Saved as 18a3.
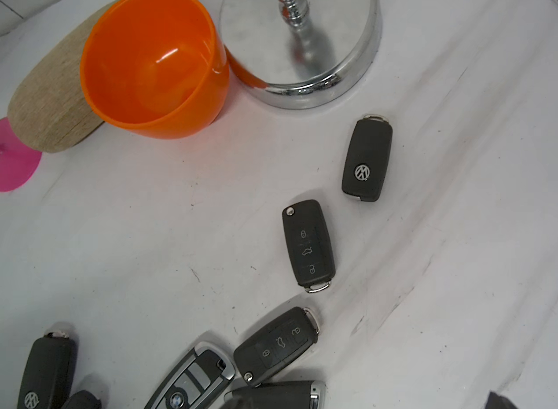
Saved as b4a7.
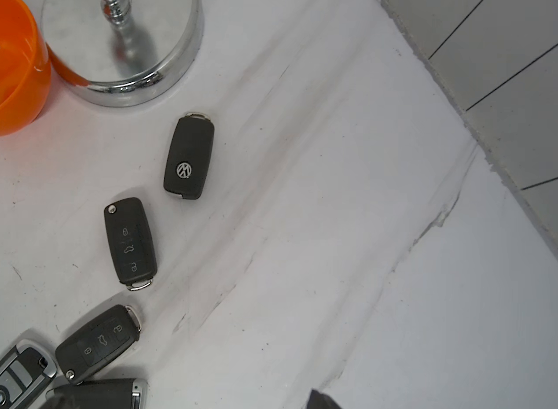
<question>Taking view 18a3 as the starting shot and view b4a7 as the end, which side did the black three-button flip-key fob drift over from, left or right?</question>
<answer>right</answer>
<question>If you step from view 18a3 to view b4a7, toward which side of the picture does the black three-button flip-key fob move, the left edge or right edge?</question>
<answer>left edge</answer>
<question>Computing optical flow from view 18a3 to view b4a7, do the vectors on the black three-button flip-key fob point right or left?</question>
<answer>left</answer>
